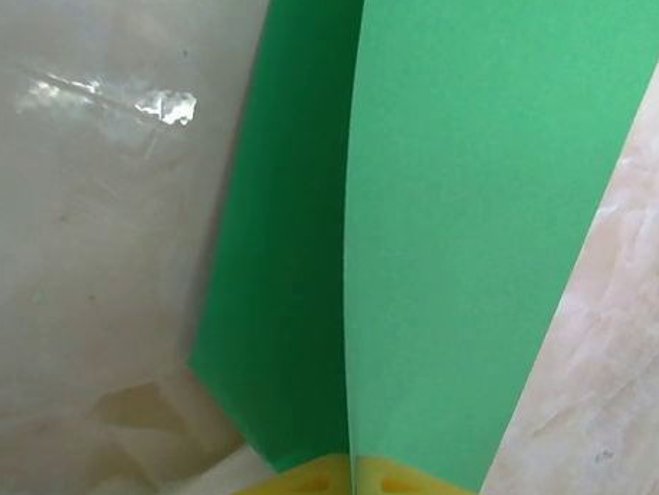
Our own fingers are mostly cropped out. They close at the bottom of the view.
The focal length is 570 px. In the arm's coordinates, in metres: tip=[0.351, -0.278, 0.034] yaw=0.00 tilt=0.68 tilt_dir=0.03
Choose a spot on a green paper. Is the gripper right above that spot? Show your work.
Green paper: at (512, 39)
Where the gripper would land: (321, 448)
Error right in the image ≈ 0.045 m
Error up in the image ≈ 0.067 m
Image right, in the arm's axes = (cos(yaw), sin(yaw)) = (cos(0.00), sin(0.00)) = (1.000, 0.000)
Image up, in the arm's axes = (-sin(yaw), cos(yaw)) = (0.000, 1.000)
Move = error right × image right + error up × image up = 0.045 × (1.000, 0.000) + 0.067 × (0.000, 1.000) = (0.045, 0.067) m
New position = tip + move = (0.351, -0.278) + (0.045, 0.067) = (0.396, -0.211) m
Length of the move = √(0.045² + 0.067²) = 0.081 m
Lined up (within 0.02 m)? 0.081 ≥ 0.02, so no
